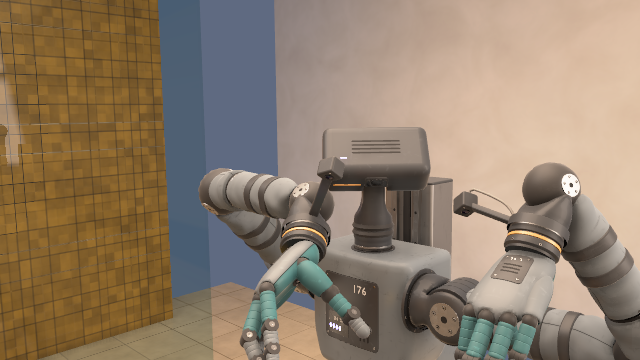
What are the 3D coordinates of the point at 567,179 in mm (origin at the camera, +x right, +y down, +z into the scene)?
(276, -1, 608)

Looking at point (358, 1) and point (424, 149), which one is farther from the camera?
point (358, 1)

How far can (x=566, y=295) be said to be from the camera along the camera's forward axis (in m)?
3.255

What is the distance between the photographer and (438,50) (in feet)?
12.155

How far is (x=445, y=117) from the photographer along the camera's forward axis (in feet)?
12.193

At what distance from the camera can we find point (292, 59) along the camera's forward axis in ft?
15.491

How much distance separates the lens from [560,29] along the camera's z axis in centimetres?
313.3

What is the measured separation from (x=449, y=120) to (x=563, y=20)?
92.7 cm

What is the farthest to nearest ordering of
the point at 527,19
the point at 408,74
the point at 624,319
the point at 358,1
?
1. the point at 358,1
2. the point at 408,74
3. the point at 527,19
4. the point at 624,319

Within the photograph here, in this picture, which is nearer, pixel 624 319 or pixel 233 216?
pixel 624 319

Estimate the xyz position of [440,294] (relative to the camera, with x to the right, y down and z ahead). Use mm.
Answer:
(187, 177, 844)

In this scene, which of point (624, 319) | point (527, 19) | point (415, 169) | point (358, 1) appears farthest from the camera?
point (358, 1)

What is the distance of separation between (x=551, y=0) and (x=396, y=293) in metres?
2.835

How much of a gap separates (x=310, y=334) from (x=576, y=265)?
2705 millimetres

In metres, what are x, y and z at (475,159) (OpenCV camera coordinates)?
(1.024, -0.135, 3.589)

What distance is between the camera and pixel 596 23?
9.830 feet

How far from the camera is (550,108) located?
10.549 ft

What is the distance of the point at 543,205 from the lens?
60.7 cm

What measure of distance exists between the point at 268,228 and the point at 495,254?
2.864 meters

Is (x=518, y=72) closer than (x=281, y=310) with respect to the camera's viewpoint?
Yes

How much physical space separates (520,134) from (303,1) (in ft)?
7.192

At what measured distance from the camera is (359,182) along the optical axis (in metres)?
0.911

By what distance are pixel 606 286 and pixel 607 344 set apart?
0.117m
